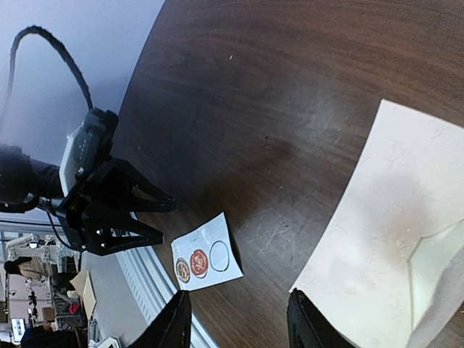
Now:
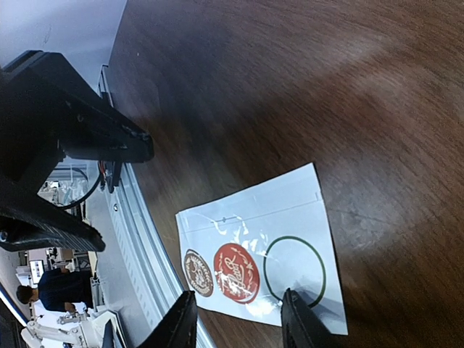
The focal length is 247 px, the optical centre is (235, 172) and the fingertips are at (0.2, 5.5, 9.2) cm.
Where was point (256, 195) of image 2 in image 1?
[206, 226]
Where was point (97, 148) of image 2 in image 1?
[144, 206]
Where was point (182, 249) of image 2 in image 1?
[174, 260]
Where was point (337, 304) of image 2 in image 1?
[234, 265]
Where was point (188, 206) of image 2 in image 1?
[178, 236]
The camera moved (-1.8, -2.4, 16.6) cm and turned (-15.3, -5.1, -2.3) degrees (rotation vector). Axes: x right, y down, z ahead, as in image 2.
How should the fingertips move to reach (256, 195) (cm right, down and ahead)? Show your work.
Same point in image 1: (206, 226)
Lens distortion: too large to triangulate
Depth by eye ≈ 10.8 cm
Right of the camera = (x − centre x) × depth ÷ focal length = (256 − 235) × 10.8 ÷ 247 = 0.9 cm
Down from the camera = (y − centre y) × depth ÷ focal length = (195 − 172) × 10.8 ÷ 247 = 1.0 cm
From the fingertips = (right, down, depth) − fingertips = (0.9, 1.0, 10.8) − (0.2, 5.5, 9.2) = (0.7, -4.5, 1.6) cm
Would closing now pinch that exact spot? no
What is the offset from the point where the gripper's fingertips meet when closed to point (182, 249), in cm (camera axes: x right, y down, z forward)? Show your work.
Same point in image 1: (174, 260)
Lens distortion: too large to triangulate
Depth by eye ≈ 16.2 cm
Right of the camera ≈ -3.7 cm
Down from the camera ≈ 5.3 cm
From the fingertips = (right, down, depth) − fingertips = (-3.7, 5.3, 16.2) − (0.2, 5.5, 9.2) = (-3.9, -0.2, 7.0) cm
Would closing now pinch that exact spot? no
